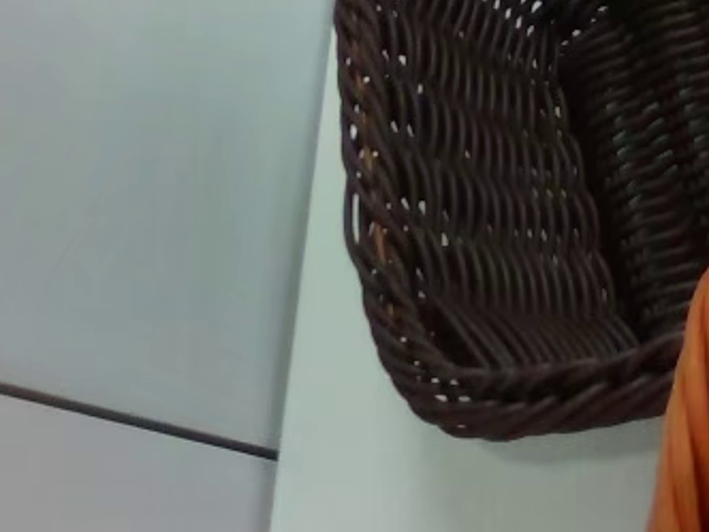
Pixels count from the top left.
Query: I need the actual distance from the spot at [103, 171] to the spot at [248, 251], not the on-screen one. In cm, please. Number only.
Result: 7.7
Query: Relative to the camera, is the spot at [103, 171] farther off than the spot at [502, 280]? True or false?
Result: True.
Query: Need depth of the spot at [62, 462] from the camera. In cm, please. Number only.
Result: 41.4
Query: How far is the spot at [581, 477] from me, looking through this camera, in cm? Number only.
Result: 41.3
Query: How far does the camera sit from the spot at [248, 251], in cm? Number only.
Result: 49.4
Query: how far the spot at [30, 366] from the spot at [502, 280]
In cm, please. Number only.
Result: 15.1
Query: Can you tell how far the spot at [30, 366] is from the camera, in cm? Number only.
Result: 40.7
